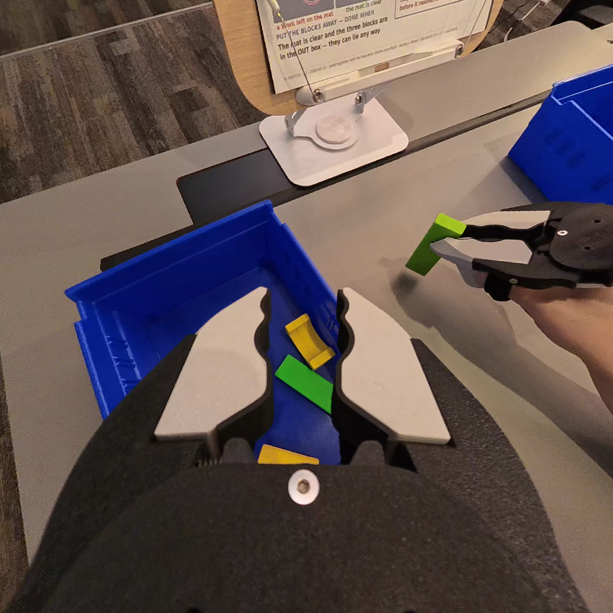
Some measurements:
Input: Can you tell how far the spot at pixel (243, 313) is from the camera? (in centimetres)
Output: Looks like 10.5 cm.
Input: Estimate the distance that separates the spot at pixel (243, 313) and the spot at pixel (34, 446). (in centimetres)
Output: Looks like 35.8 cm.
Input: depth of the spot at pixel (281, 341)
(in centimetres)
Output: It's 32.6 cm away.
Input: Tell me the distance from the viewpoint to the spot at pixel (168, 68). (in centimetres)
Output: 161.6 cm from the camera.
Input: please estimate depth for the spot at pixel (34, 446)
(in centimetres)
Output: Looks like 28.2 cm.
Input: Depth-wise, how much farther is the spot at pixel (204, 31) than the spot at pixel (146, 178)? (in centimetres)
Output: Around 134.2 cm deeper.
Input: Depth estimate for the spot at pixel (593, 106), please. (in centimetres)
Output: Looks like 42.9 cm.
